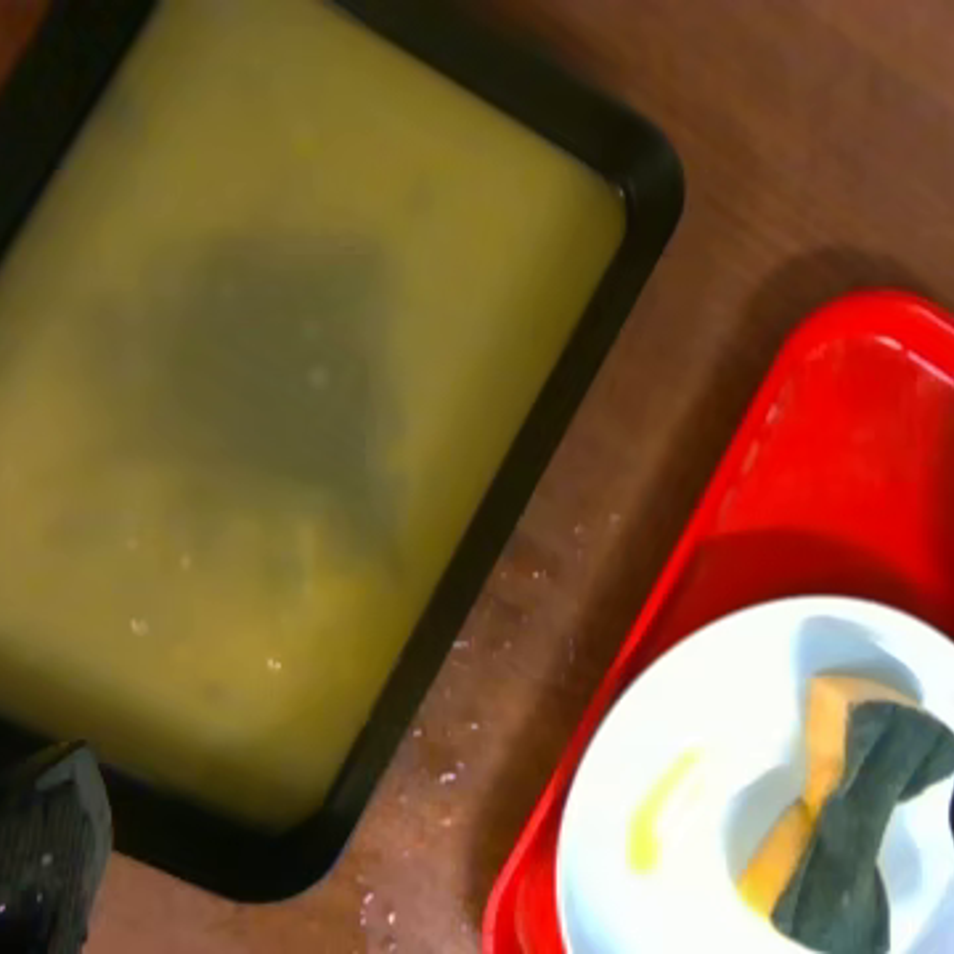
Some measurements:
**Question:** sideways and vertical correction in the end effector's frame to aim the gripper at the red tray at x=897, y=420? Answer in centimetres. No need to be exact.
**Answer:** Right: 14 centimetres, then down: 5 centimetres

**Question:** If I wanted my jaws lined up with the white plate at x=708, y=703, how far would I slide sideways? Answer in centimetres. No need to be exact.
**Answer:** Right: 6 centimetres

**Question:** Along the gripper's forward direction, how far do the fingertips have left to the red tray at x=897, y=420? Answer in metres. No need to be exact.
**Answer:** About 0.24 metres

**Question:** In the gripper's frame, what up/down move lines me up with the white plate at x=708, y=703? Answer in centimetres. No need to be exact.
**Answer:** Down: 14 centimetres

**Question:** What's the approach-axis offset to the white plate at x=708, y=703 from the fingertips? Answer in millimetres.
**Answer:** About 179 millimetres

